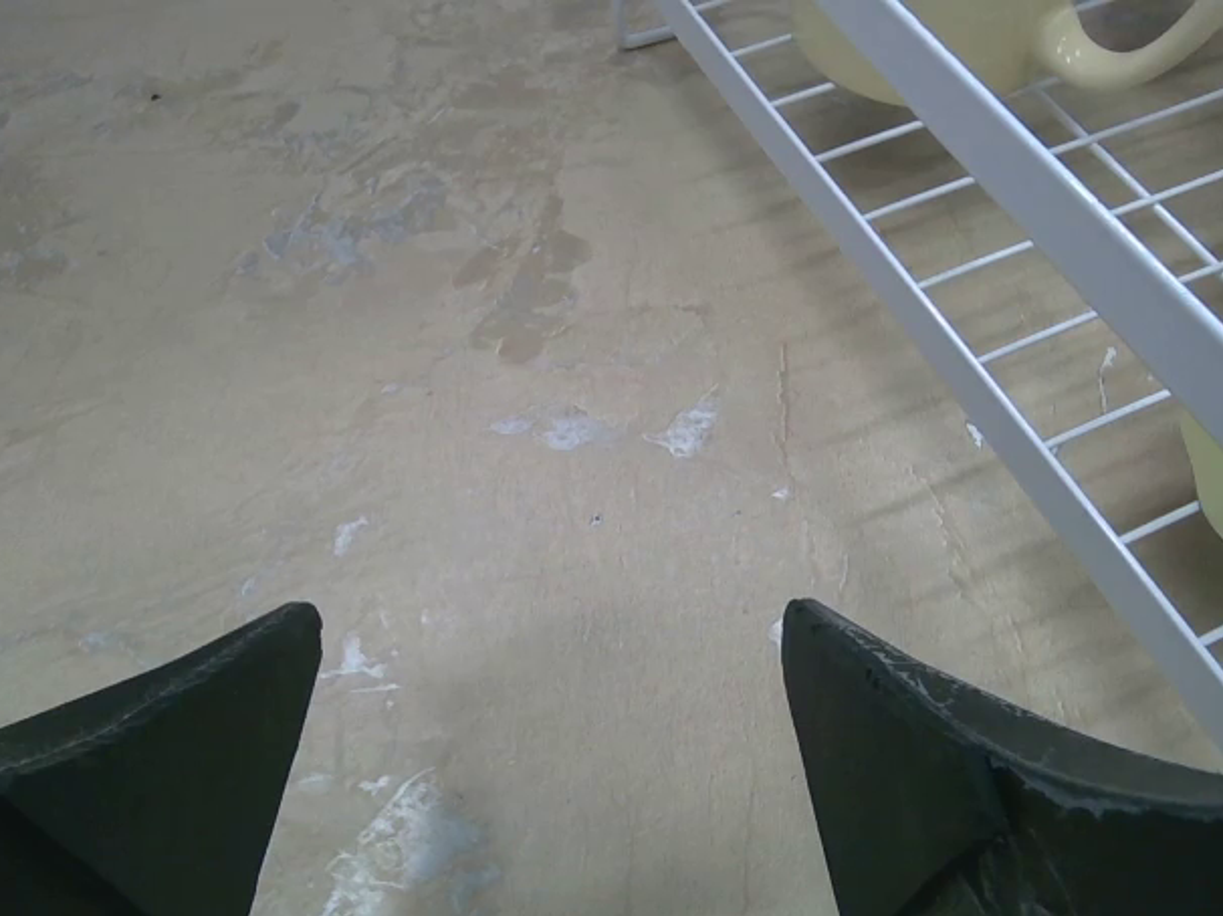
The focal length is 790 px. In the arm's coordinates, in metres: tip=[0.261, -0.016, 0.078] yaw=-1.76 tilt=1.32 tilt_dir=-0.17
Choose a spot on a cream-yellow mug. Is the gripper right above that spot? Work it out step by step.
Cream-yellow mug: pixel (1014, 41)
Spot straight below the gripper: (575, 704)
Offset right in the picture ≈ 0.128 m
Offset up in the picture ≈ 0.166 m
Picture right, in the arm's axes = (cos(yaw), sin(yaw)) = (cos(-1.76), sin(-1.76)) = (-0.188, -0.982)
Picture up, in the arm's axes = (-sin(yaw), cos(yaw)) = (0.982, -0.188)
Move = offset right × picture right + offset up × picture up = 0.128 × (-0.188, -0.982) + 0.166 × (0.982, -0.188) = (0.139, -0.157) m
Target = tip + move = (0.261, -0.016) + (0.139, -0.157) = (0.400, -0.173) m
Length of the move = √(0.139² + (-0.157)²) = 0.210 m
Lined up (within 0.02 m)? 0.210 ≥ 0.02, so no
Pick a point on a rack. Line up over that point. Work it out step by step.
Rack: pixel (1127, 277)
Spot straight below the gripper: (575, 704)
Offset right in the picture ≈ 0.100 m
Offset up in the picture ≈ 0.046 m
Picture right, in the arm's axes = (cos(yaw), sin(yaw)) = (cos(-1.76), sin(-1.76)) = (-0.188, -0.982)
Picture up, in the arm's axes = (-sin(yaw), cos(yaw)) = (0.982, -0.188)
Move = offset right × picture right + offset up × picture up = 0.100 × (-0.188, -0.982) + 0.046 × (0.982, -0.188) = (0.026, -0.107) m
Target = tip + move = (0.261, -0.016) + (0.026, -0.107) = (0.287, -0.123) m
Length of the move = √(0.026² + (-0.107)²) = 0.110 m
Already lined up (within 0.02 m)? 0.110 ≥ 0.02, so no
